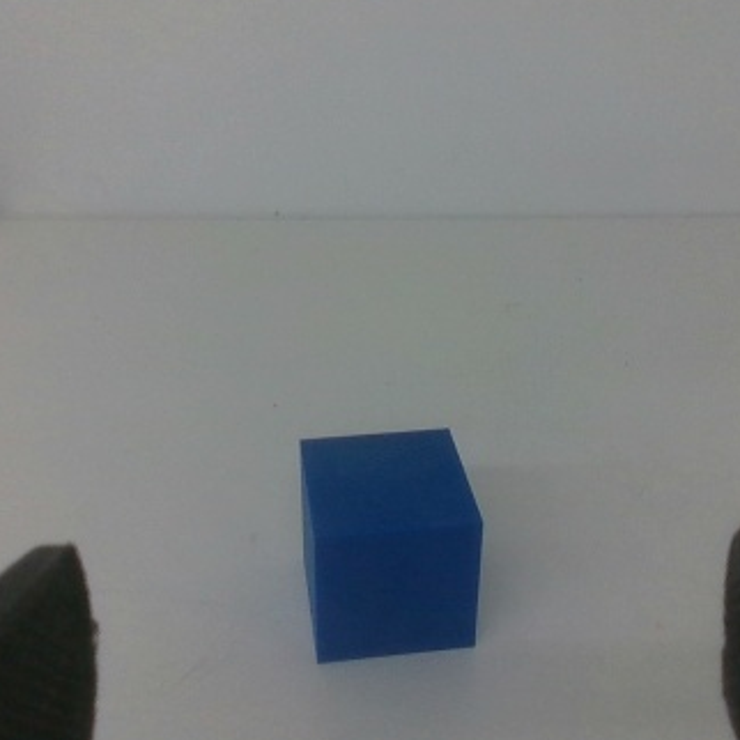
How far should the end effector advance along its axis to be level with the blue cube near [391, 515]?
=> around 17.2cm
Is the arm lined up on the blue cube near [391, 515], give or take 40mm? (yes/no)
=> no
